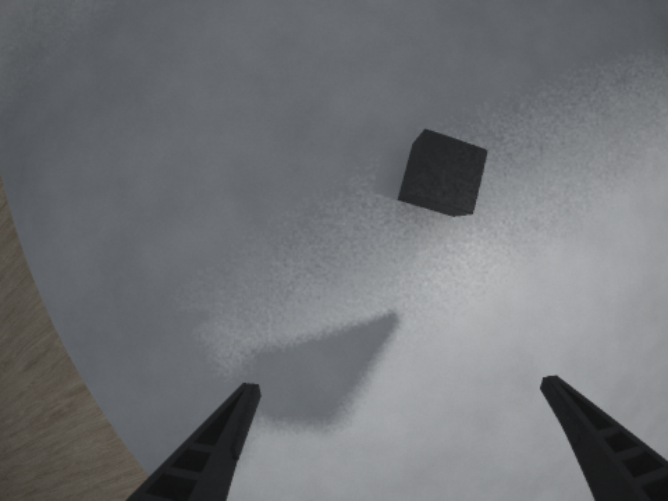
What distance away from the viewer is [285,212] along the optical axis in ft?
0.55

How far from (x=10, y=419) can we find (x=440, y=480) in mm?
1859

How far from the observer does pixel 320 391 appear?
170 mm

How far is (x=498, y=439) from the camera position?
0.559ft

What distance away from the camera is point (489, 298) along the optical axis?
167 millimetres

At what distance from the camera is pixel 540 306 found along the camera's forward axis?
166mm

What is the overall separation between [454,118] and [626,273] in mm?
135

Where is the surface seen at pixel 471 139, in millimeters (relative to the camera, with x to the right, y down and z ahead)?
(65, -53, 163)

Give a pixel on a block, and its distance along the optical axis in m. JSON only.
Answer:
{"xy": [443, 174], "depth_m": 0.137}

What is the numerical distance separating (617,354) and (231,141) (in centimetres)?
24.4

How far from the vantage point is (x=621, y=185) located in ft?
0.53

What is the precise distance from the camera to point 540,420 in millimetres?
170

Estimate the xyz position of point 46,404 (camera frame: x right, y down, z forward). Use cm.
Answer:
(-114.3, 59.4, 105.8)

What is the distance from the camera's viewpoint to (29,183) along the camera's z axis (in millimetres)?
168

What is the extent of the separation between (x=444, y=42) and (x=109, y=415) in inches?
10.85
